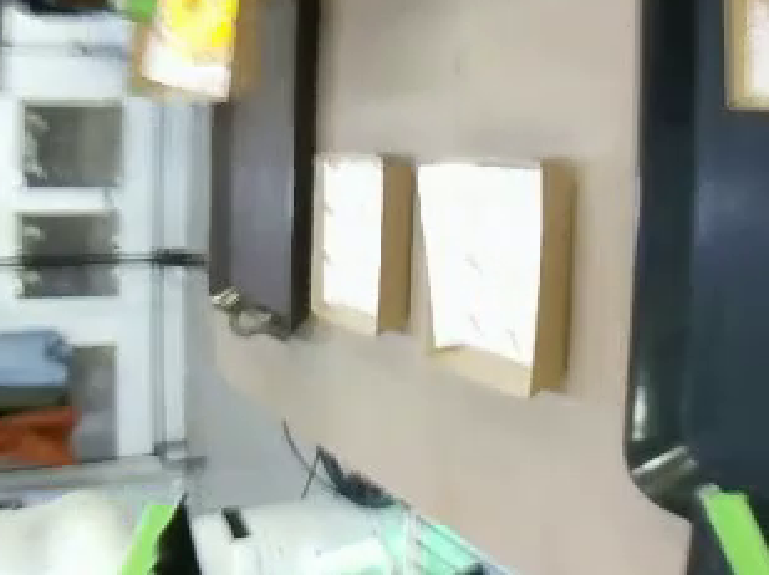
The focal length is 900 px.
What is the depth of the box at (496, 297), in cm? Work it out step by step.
Actual span ≈ 14.7 cm
Edges: (496, 163), (496, 389)
Span in pixels = 389 − 163 = 226 px
Distance = focal length × actual span ÷ span in pixels = 900 × 14.7 ÷ 226 = 58.5 cm
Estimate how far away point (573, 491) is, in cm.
54.2
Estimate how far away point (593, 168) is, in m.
0.521
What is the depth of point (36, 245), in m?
3.821
